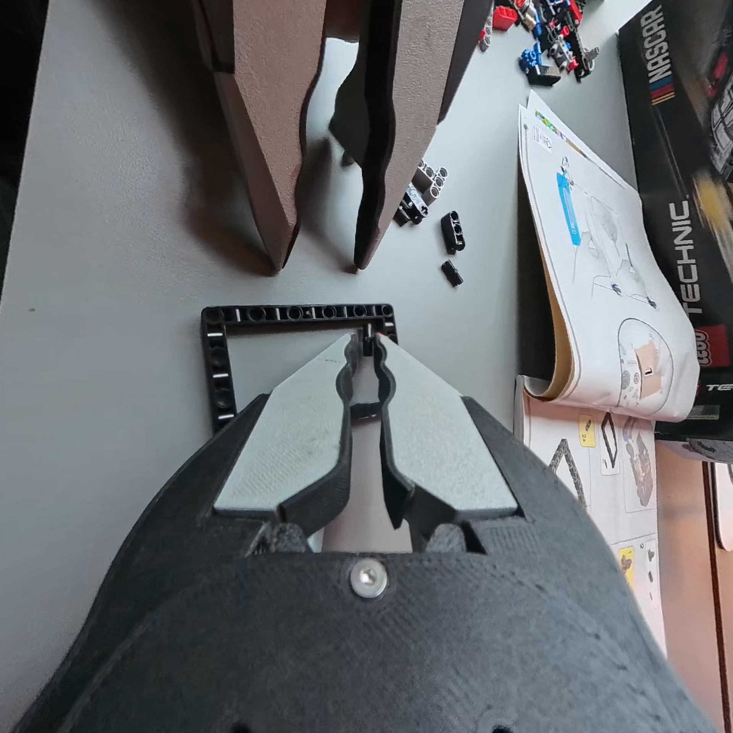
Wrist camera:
Prompt: Out of pixel (471, 331) and pixel (47, 160), which is closer in? Reply in plain English.
Response: Pixel (47, 160), I think.

Prompt: In this picture, how far from the camera is pixel (699, 311)? Reply in plain English.
Response: 30.1 cm, roughly.

Prompt: I'm checking: pixel (616, 550) further than 10 cm from the camera? (yes/no)
Response: Yes

Prompt: Tell me how far into the scene pixel (621, 101) sits, measured from the camera. Reply in plain English.
Response: 33.0 cm.

Prompt: Depth estimate for pixel (274, 364), please. Reply in plain English.
Response: The camera is 13.5 cm from pixel (274, 364).

Prompt: Pixel (597, 130) — depth? Reply in plain English.
Response: The depth is 29.9 cm.

Prompt: Pixel (621, 101) is how far from pixel (471, 331)? Reply in plain English.
Response: Somewhere around 36.0 cm.

